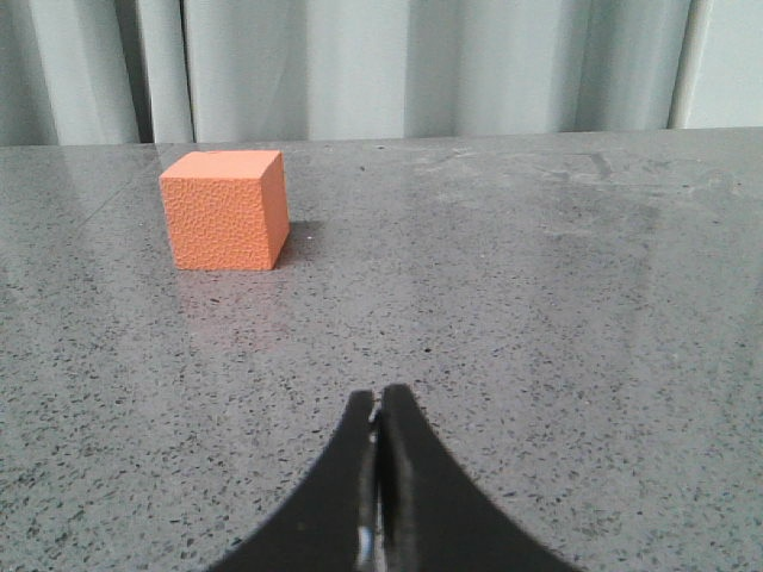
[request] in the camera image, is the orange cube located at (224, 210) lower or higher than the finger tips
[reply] The orange cube located at (224, 210) is higher in the camera image.
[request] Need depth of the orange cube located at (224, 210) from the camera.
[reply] Roughly 34.5 cm.
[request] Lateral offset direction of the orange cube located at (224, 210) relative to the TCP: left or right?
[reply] I'm going with left.
